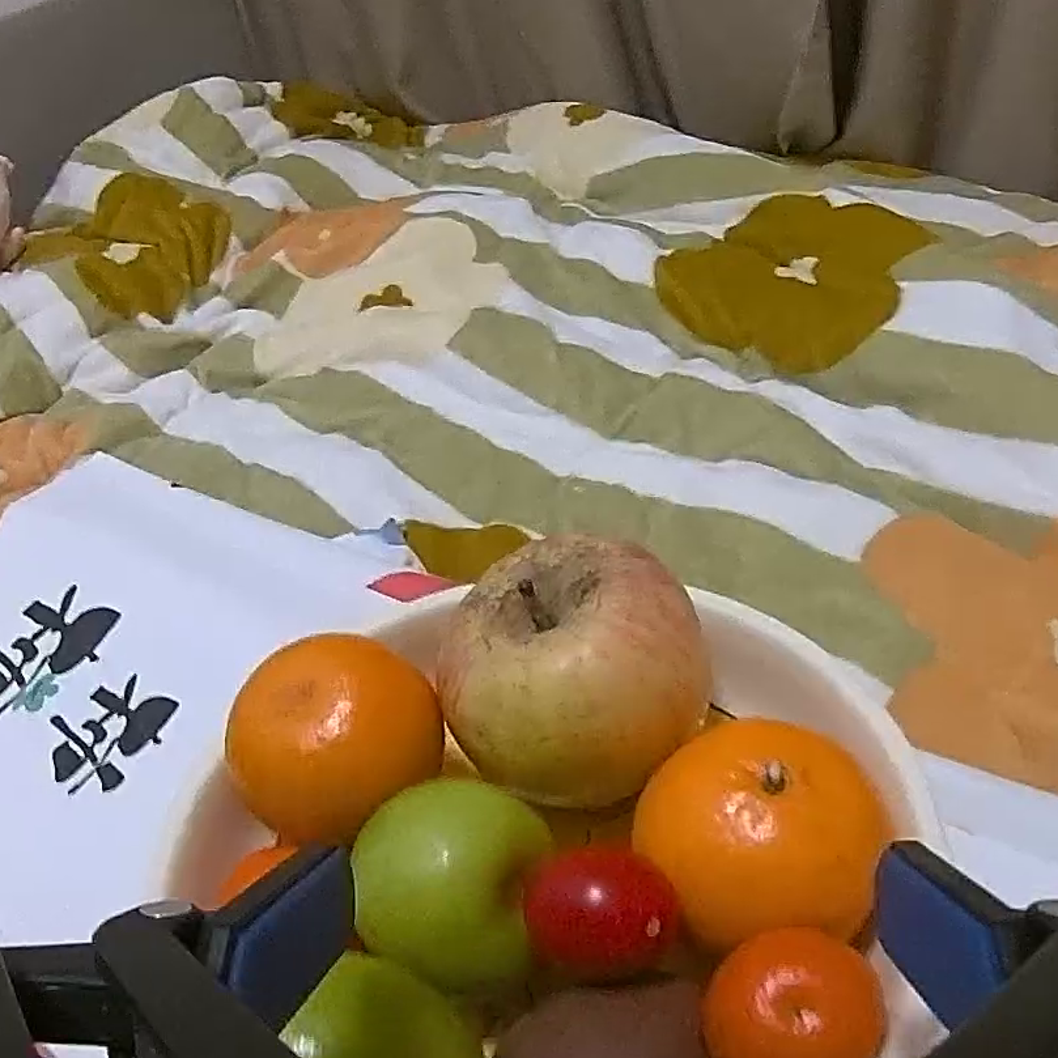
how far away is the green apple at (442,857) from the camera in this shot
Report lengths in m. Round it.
0.20 m
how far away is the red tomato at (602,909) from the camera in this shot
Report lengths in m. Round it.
0.19 m
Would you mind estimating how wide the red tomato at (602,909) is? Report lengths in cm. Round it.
3 cm
